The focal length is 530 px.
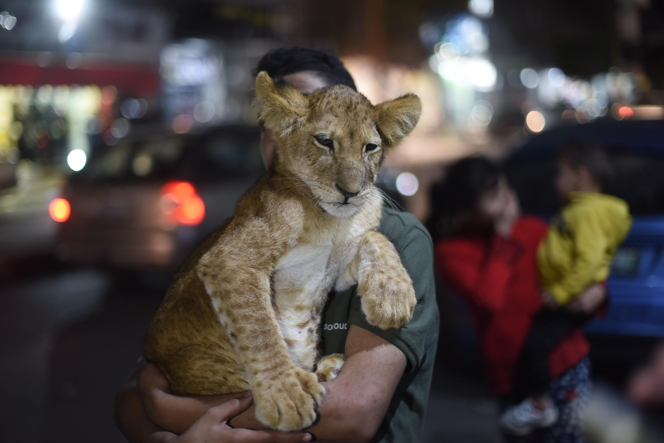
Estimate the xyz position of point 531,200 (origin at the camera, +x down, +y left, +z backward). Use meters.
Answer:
(-0.18, -1.79, -4.77)

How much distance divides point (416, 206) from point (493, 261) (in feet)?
25.6

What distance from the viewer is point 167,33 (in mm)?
17344

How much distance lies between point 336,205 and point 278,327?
41cm

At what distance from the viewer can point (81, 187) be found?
7.00 meters

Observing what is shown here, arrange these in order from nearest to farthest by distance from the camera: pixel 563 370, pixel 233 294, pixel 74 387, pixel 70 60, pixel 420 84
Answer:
1. pixel 233 294
2. pixel 563 370
3. pixel 74 387
4. pixel 70 60
5. pixel 420 84

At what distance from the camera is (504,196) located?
131 inches

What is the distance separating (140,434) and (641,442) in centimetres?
356

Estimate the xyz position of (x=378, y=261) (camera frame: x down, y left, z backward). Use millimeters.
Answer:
(121, -140, -1599)

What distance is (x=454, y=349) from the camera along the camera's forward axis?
195 inches

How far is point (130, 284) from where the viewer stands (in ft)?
24.9

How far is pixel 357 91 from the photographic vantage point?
5.99 ft

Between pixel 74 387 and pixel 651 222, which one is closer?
pixel 651 222

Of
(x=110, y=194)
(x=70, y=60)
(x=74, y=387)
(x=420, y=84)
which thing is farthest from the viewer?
(x=420, y=84)

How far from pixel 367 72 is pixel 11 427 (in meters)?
18.9

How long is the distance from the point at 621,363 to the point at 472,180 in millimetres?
2248

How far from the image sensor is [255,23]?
18.7 metres

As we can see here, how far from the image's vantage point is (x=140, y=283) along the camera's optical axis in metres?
7.70

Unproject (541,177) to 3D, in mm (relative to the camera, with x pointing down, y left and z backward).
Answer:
(-388, -1858, -4703)

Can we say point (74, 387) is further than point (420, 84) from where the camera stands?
No

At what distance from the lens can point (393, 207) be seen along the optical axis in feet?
6.50

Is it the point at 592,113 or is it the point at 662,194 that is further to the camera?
the point at 592,113

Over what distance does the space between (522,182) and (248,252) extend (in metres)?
3.81
